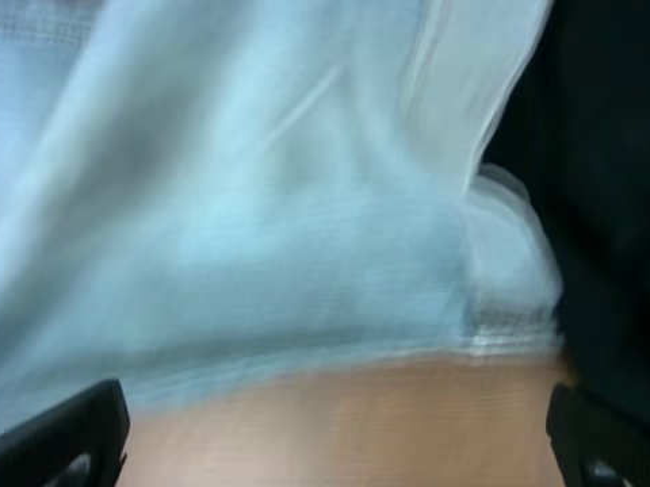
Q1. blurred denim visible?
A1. Yep

